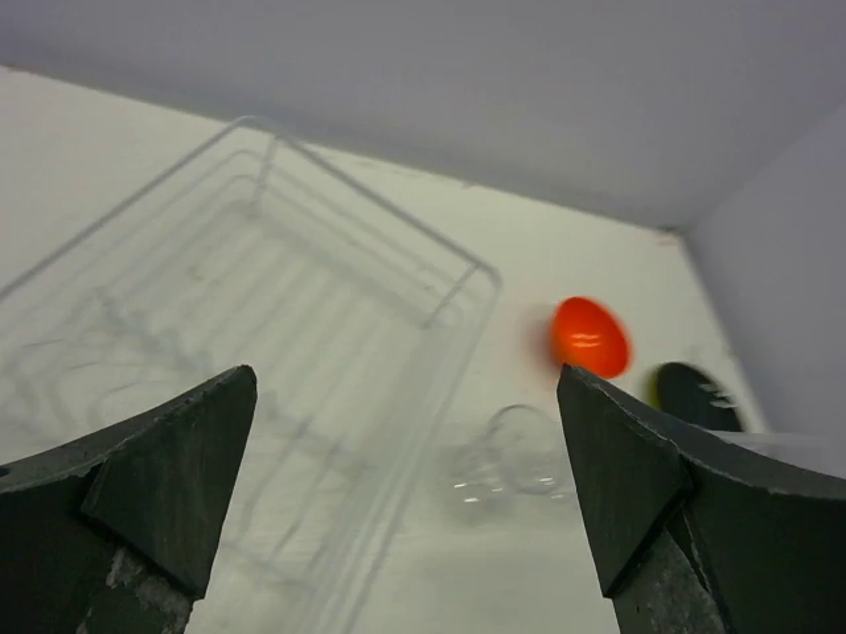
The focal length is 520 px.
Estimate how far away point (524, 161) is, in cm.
78.8
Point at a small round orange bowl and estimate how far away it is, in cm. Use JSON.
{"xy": [588, 337], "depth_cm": 66.1}
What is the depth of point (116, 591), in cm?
8.2
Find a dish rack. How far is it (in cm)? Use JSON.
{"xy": [254, 256], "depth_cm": 56.0}
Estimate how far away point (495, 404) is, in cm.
58.5
